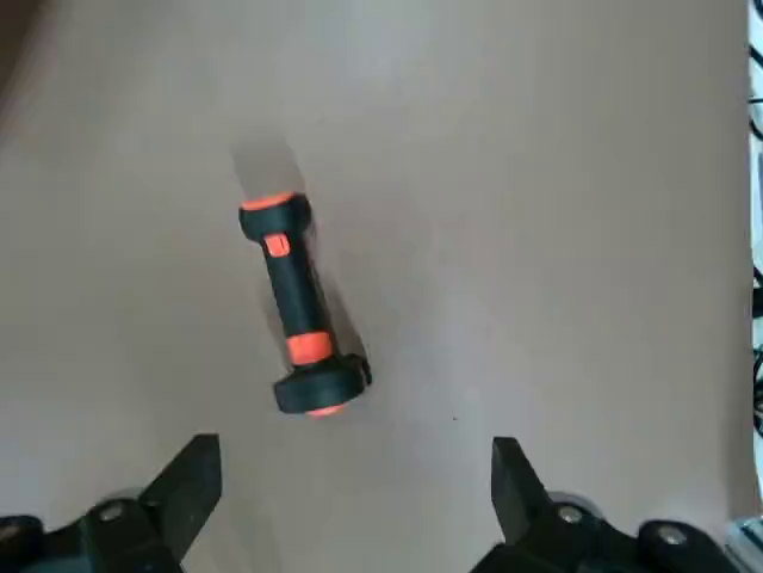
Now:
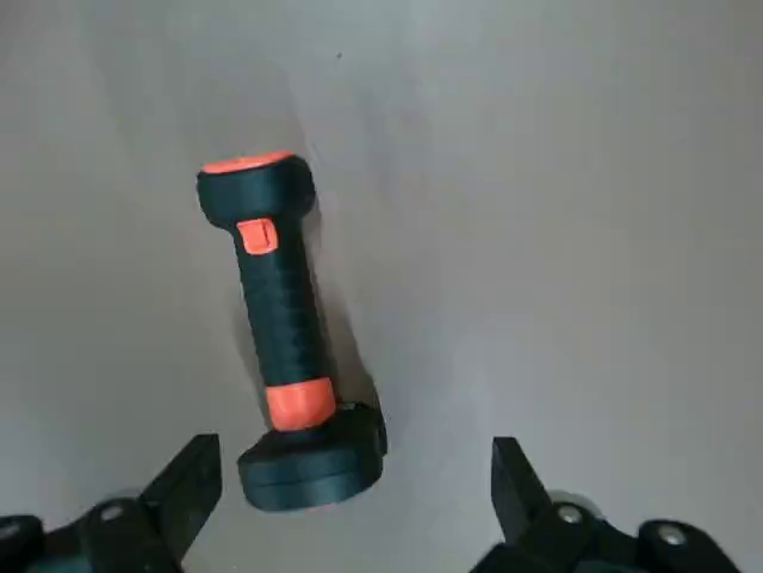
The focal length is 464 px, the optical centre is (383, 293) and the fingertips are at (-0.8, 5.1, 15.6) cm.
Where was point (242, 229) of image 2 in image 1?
[267, 242]
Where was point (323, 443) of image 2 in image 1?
[324, 369]
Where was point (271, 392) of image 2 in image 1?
[290, 340]
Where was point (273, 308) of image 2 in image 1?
[289, 288]
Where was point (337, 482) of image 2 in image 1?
[335, 392]
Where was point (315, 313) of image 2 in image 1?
[315, 292]
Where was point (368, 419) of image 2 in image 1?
[356, 360]
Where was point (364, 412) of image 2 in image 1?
[353, 358]
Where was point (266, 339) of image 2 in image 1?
[286, 307]
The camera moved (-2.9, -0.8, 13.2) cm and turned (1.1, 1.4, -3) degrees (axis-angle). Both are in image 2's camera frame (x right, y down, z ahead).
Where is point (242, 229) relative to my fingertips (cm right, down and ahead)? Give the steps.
In image 1: (267, 242)
Lens distortion: small, but the point shifts too little to triangulate reliably
Estimated depth ≈ 20.2 cm
Right of the camera = (x − centre x) × depth ÷ focal length = (242 − 383) × 20.2 ÷ 464 = -6.1 cm
Down from the camera = (y − centre y) × depth ÷ focal length = (229 − 293) × 20.2 ÷ 464 = -2.8 cm
Offset = (right, down, depth) − fingertips = (-6.1, -2.8, 20.2) − (-0.8, 5.1, 15.6) = (-5.3, -7.9, 4.6) cm
Between the fingers? no
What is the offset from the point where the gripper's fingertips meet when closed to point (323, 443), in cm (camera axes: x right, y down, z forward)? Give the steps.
In image 1: (324, 369)
Lens distortion: small
Without the rotation = (324, 369) rotated by (-1.1, -1.4, 3) degrees = (308, 375)
Parallax in y = 375 − 443 = -68 px
Pixels from centre = 375 − 293 = 82 px
Depth = (focal length × move down − pixels from centre × move ahead) ÷ parallax = (464 × (-0.8) − 82 × 13.2) ÷ (-68) = (-371.2 − 1082.4) ÷ (-68) = -1453.6 ÷ (-68) = 21.4 cm
Right of the camera = (x − centre x) × depth ÷ focal length = (323 − 383) × 21.4 ÷ 464 = -2.8 cm
Down from the camera = (y − centre y) × depth ÷ focal length = (443 − 293) × 21.4 ÷ 464 = 6.9 cm
Offset = (right, down, depth) − fingertips = (-2.8, 6.9, 21.4) − (-0.8, 5.1, 15.6) = (-2.0, 1.8, 5.8) cm
Between the fingers? no
